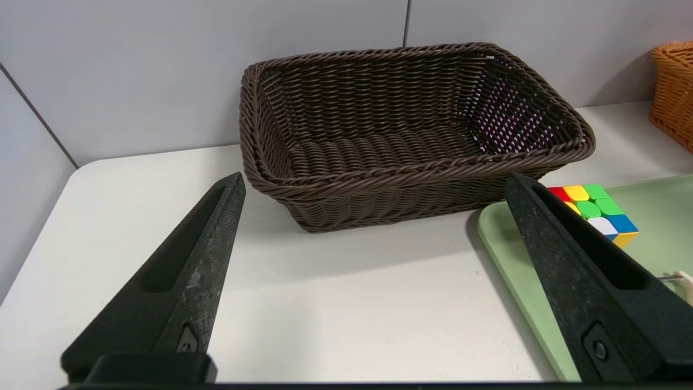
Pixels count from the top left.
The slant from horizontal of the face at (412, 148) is 1 deg.
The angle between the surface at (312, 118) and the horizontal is 79 deg.
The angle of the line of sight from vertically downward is 44 deg.
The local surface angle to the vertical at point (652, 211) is 90 deg.
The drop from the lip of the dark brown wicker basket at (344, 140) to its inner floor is 9.4 centimeters.
